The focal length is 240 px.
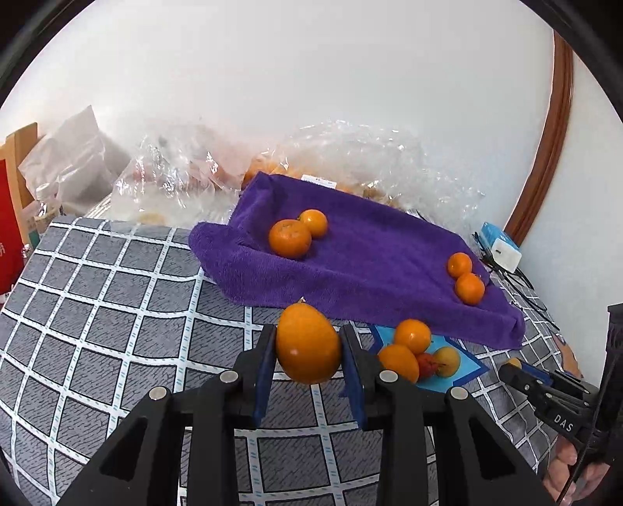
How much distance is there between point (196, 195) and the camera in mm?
255

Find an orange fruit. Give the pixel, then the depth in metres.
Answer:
(308, 345), 0.099 metres

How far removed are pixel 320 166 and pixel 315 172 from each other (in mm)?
20

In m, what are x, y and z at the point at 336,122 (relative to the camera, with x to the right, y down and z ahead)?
(0.047, -0.245, 0.343)

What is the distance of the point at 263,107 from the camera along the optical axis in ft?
1.210

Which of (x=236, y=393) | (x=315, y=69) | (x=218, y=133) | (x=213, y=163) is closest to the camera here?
(x=236, y=393)

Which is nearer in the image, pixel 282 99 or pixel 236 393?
pixel 236 393

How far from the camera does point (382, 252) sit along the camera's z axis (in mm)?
296

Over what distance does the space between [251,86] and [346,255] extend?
0.365m

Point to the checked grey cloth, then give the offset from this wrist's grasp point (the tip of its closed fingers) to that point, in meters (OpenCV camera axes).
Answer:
(117, 311), offset (-0.142, -0.004, 0.005)

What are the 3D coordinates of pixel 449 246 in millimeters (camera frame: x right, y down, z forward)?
(239, -41, 354)

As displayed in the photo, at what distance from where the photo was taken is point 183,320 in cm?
15.0

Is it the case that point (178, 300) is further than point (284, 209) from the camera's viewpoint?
No

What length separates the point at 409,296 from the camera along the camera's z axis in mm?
185

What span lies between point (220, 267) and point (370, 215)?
25.8 centimetres

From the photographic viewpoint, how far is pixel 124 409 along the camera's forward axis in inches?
3.55

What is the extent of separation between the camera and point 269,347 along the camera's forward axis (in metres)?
0.097

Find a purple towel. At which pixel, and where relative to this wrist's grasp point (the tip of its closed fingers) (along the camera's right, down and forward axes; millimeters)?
[370, 249], offset (78, -60, 163)

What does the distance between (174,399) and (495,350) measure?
12.19 inches

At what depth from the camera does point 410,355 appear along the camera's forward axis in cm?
15.1
